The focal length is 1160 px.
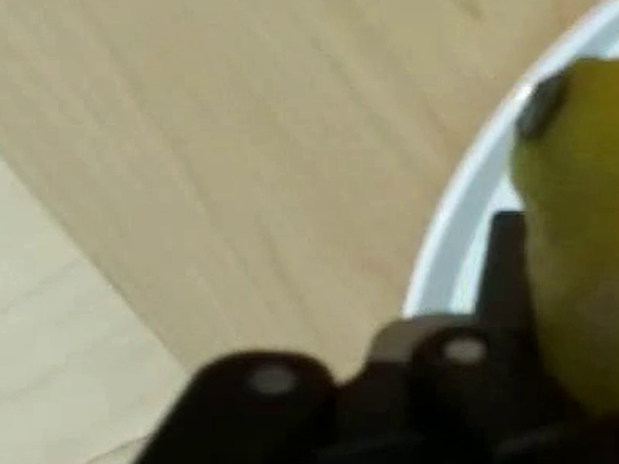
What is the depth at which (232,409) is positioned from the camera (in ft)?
0.37

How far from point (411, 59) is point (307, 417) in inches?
6.72

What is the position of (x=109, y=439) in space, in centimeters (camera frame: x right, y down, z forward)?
(-5.5, 6.0, 36.7)

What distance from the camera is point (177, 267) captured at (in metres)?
0.30

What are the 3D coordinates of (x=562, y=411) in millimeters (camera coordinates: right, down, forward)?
(24, 17, 111)

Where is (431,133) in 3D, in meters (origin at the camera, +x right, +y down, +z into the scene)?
(0.029, -0.024, 0.282)

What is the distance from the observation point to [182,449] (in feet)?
0.36

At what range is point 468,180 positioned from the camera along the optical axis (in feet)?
0.89

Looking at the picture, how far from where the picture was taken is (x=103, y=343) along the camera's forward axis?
351 millimetres

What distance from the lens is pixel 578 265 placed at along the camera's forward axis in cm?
12.6

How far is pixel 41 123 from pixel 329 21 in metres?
0.07

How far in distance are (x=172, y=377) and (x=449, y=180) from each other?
113mm

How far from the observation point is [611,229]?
0.12m

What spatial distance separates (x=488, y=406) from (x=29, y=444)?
27.6cm

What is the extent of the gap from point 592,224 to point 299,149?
6.39 inches

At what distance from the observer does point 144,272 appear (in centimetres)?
29.9

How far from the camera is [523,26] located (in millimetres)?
269

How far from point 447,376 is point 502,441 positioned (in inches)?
0.68
